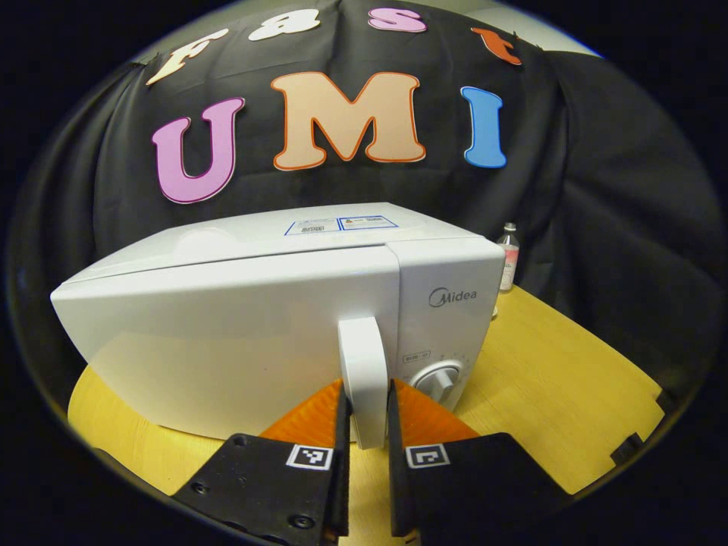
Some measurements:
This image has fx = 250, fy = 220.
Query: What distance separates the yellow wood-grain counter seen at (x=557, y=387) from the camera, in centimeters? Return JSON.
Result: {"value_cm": 23.7}
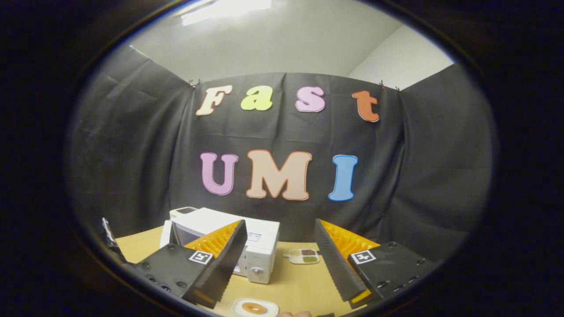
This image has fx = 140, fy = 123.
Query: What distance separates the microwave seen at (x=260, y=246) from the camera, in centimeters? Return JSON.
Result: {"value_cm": 37.9}
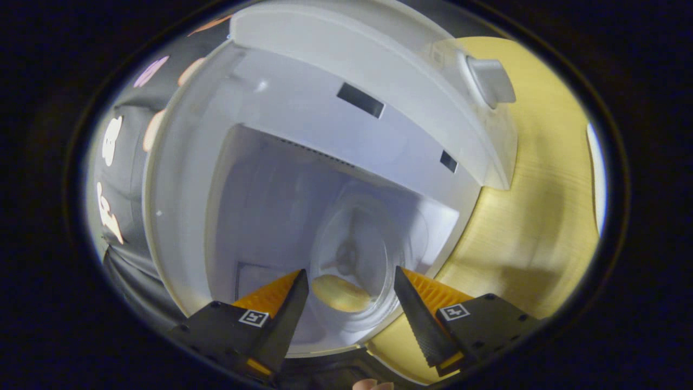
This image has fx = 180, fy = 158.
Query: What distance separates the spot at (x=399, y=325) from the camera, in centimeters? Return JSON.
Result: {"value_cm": 17.3}
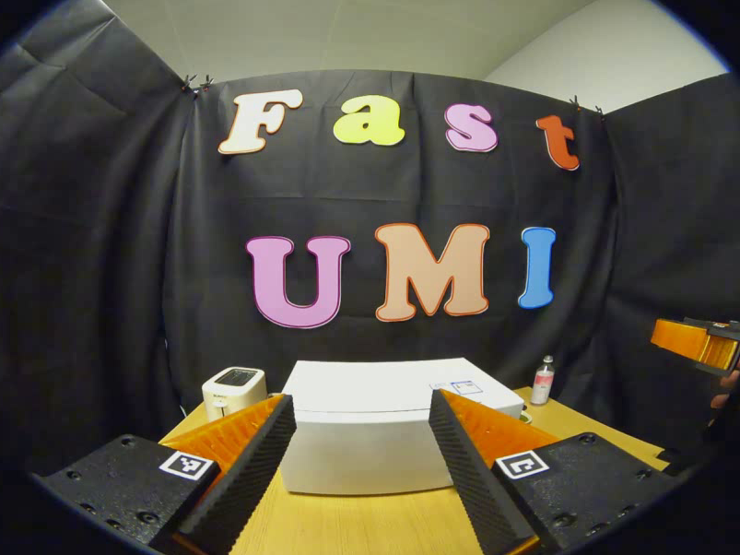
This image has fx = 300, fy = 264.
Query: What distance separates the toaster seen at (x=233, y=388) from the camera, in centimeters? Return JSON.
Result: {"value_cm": 58.0}
